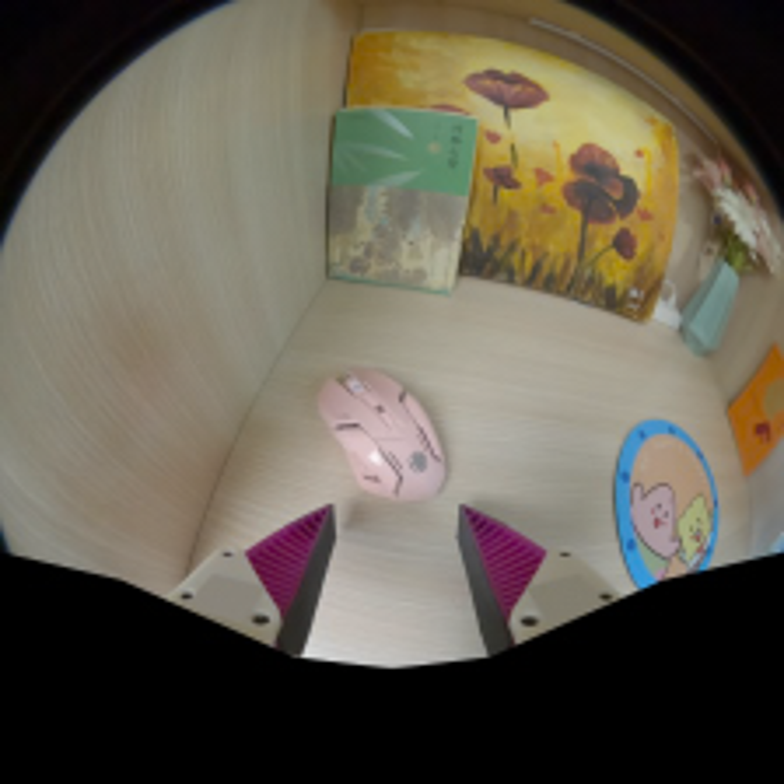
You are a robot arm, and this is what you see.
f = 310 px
To reach the flower painting at pixel x=575, y=190, the green book at pixel x=400, y=176 would have to move horizontally in the image, toward the right.
Moving the flower painting at pixel x=575, y=190 over to the pale pink computer mouse at pixel x=393, y=449 requires a horizontal shift in the frame to the left.
Compared with the pale pink computer mouse at pixel x=393, y=449, the green book at pixel x=400, y=176 is, in distance from the camera, farther.
The answer for where the flower painting at pixel x=575, y=190 is vertically in the image relative to the pale pink computer mouse at pixel x=393, y=449 is up.
Sliding the green book at pixel x=400, y=176 over to the pale pink computer mouse at pixel x=393, y=449 would move it in the image in this vertical direction: down.
